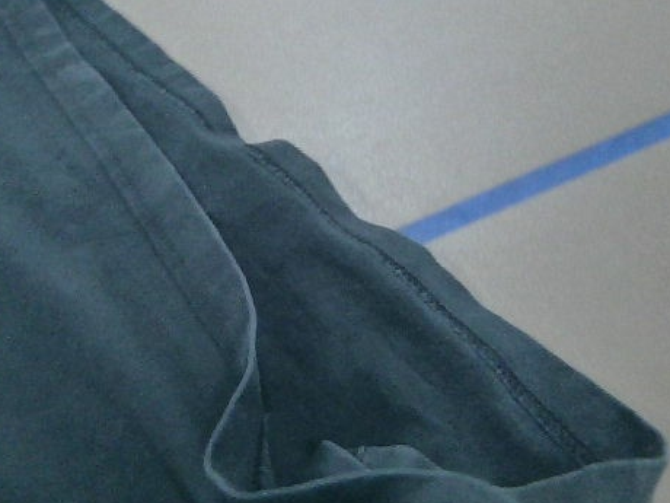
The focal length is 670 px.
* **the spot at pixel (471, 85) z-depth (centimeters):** 27.5
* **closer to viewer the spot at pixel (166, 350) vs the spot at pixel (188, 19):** spot at pixel (166, 350)
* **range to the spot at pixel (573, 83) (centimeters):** 26.9
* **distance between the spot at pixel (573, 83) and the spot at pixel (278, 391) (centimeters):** 16.5
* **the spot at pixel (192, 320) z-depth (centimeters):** 22.2
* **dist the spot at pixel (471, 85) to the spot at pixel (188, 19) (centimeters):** 13.6
